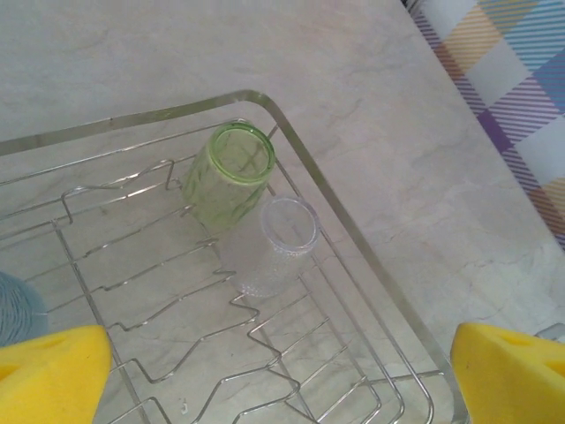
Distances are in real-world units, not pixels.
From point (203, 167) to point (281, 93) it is 236 mm.
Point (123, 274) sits 305 mm from the camera.
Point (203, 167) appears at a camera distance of 279 mm.
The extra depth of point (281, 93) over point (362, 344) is 112 mm.
